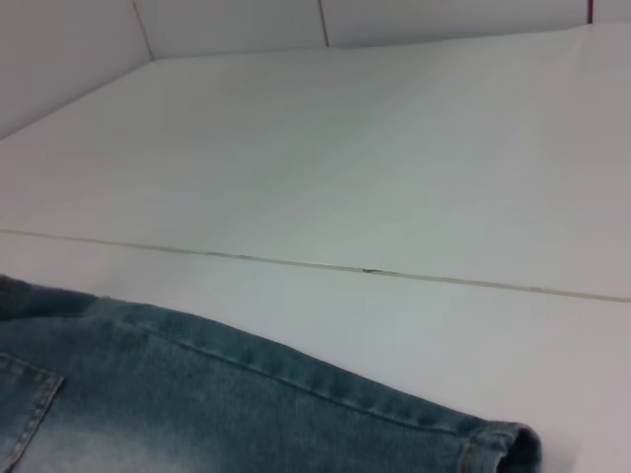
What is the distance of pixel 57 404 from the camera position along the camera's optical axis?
0.37 meters

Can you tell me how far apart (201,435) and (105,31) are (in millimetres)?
915

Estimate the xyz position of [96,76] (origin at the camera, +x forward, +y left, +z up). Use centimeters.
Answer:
(104.1, 38.9, 28.0)

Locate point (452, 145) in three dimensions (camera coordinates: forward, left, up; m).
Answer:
(0.600, -0.131, 0.093)

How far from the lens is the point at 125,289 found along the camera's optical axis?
1.614 ft

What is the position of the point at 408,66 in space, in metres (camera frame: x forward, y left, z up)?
(0.864, -0.125, 0.248)

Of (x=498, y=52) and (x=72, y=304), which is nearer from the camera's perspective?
(x=72, y=304)

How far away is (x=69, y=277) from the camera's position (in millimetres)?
529

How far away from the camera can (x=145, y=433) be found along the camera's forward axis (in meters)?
0.34

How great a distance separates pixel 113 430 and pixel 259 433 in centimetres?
8.9

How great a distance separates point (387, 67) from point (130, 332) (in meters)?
0.61

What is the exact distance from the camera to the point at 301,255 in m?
0.48

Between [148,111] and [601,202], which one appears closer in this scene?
[601,202]

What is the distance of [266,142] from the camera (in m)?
0.72

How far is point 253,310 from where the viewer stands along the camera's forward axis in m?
0.43

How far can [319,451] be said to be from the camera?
0.30 metres

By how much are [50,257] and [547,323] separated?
1.467 ft

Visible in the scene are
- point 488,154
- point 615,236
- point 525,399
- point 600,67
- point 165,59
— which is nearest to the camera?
point 525,399

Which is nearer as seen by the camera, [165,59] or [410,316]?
[410,316]

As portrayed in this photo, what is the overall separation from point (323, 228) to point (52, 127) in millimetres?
656

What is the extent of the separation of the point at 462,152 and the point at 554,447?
1.152 ft

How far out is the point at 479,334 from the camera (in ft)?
1.17

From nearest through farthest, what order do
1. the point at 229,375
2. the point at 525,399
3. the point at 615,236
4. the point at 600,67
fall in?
the point at 525,399
the point at 229,375
the point at 615,236
the point at 600,67
